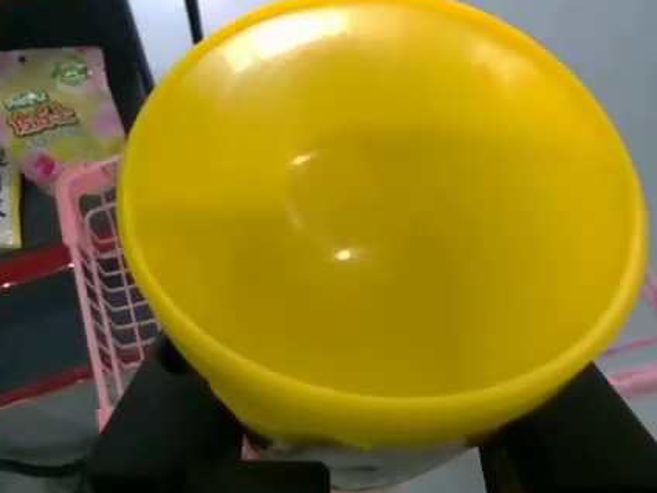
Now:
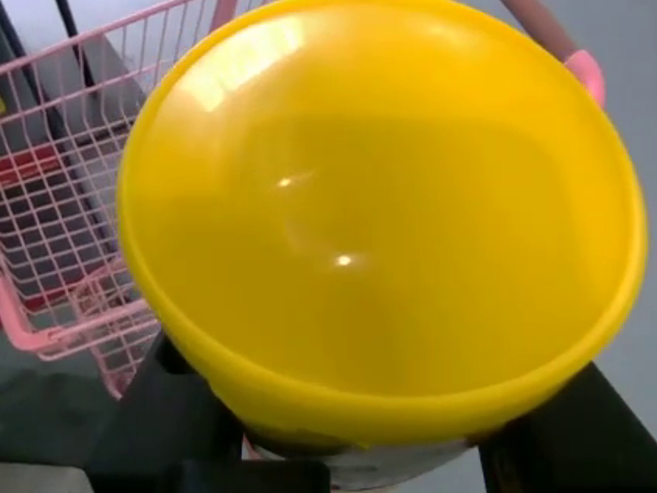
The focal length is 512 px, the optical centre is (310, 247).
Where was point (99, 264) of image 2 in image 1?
hidden
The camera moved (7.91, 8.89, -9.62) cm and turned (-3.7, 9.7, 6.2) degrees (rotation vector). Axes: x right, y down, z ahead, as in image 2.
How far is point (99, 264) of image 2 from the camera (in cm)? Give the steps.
Match in image 1: hidden, so can't triangulate
Estimated depth ~ 108.9 cm
